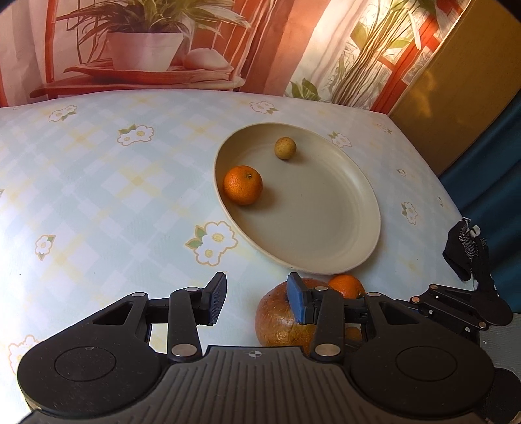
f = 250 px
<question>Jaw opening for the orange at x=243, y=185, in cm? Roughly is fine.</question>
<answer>4 cm</answer>
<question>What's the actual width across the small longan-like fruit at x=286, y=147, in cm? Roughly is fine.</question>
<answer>3 cm</answer>
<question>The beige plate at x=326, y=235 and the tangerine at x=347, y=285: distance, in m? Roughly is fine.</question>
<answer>0.07 m</answer>
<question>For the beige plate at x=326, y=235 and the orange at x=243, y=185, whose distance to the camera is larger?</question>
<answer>the beige plate</answer>
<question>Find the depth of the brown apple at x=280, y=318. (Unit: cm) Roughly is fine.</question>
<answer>14 cm</answer>
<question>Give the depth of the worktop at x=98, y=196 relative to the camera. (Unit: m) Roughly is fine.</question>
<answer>0.20 m</answer>
